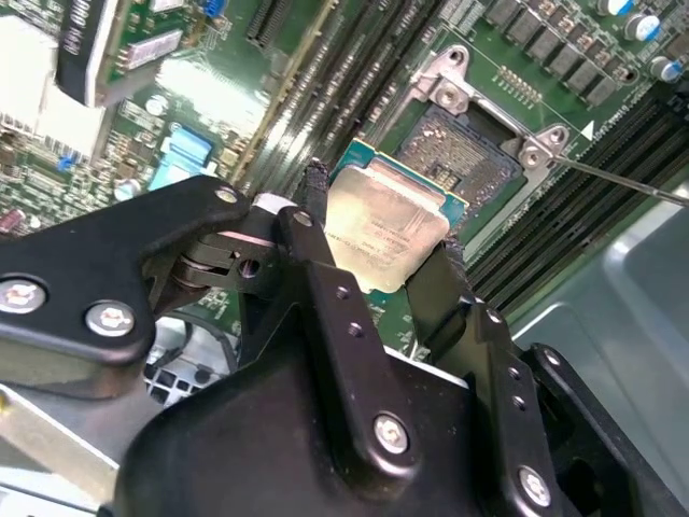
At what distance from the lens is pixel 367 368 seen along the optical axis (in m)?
0.07

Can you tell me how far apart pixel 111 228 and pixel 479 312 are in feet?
0.30

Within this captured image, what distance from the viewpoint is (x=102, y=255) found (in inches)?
2.76

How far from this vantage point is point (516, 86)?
16.9 cm

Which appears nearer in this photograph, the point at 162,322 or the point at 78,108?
the point at 78,108

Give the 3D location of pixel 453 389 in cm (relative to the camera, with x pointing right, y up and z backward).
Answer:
(2.3, -2.8, -8.9)

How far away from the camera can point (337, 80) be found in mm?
168

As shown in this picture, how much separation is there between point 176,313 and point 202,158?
96mm

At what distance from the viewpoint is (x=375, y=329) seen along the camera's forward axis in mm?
81

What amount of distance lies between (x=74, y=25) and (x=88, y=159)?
0.11 metres

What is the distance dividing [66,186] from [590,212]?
24.7 centimetres

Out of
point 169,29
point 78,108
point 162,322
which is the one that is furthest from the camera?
point 162,322

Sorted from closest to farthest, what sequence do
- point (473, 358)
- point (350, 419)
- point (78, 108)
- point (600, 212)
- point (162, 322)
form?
point (350, 419), point (473, 358), point (78, 108), point (600, 212), point (162, 322)

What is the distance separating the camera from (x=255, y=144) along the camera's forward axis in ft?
0.61

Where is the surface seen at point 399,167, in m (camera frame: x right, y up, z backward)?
(0.018, 0.028, -0.137)

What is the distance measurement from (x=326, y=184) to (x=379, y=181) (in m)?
0.02

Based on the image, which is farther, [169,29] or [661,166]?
[661,166]

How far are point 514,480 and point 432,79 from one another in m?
0.15

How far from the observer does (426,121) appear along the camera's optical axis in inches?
6.93

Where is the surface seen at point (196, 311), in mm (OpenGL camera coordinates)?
(-84, -32, -246)

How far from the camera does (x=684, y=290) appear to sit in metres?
0.17

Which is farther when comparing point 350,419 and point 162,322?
point 162,322

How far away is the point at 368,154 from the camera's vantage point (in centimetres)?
13.4
